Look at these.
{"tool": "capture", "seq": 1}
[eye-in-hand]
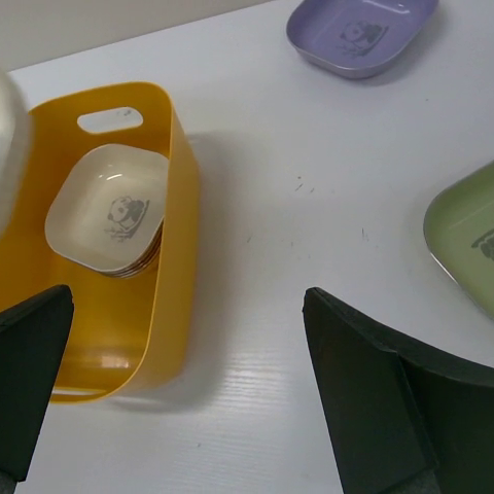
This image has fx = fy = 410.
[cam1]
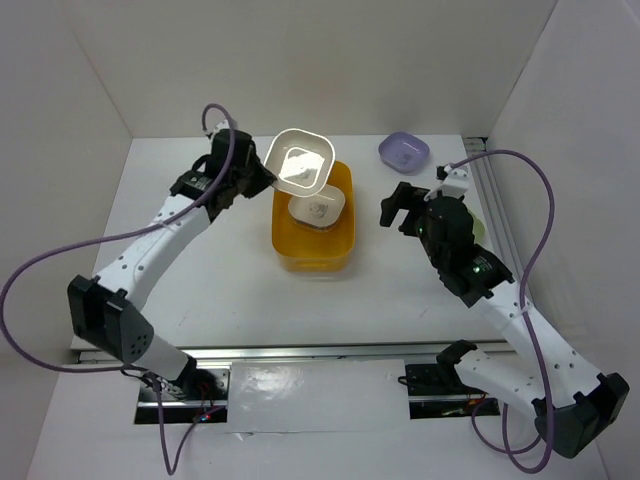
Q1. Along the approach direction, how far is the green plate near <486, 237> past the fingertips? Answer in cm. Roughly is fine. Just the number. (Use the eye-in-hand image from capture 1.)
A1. 16

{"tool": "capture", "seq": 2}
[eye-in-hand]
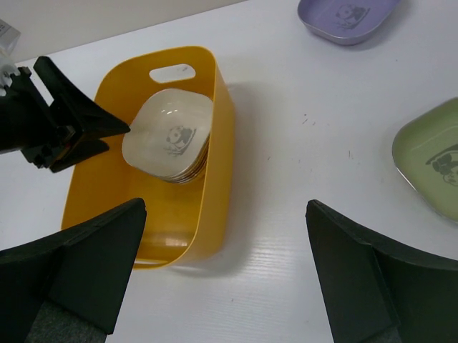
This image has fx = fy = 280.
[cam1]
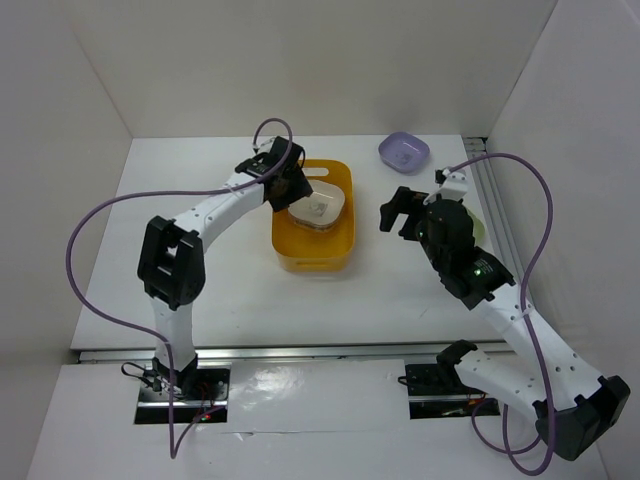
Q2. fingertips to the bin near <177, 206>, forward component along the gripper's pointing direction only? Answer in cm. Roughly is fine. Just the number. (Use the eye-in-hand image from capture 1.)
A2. 19

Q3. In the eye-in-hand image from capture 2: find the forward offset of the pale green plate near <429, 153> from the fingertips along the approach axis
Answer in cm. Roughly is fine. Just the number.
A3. 17

